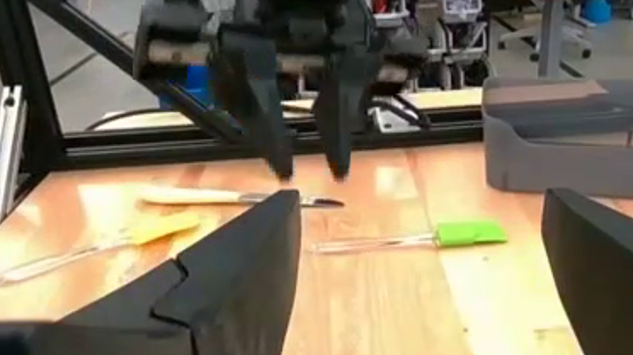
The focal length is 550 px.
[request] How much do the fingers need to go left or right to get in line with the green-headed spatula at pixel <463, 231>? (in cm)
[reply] right 7.3 centimetres
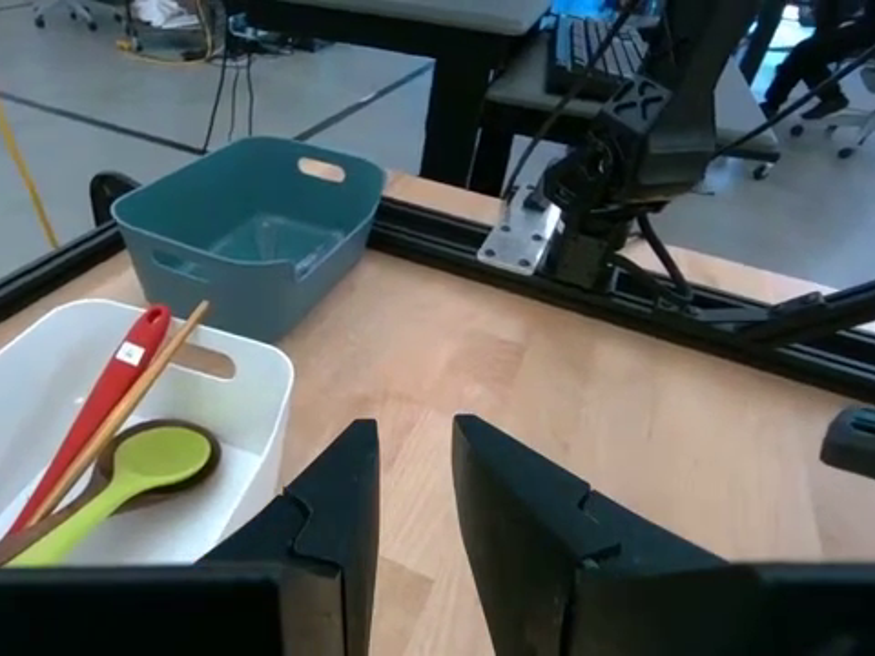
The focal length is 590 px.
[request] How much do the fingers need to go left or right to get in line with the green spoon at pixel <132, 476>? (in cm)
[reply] left 11.7 centimetres
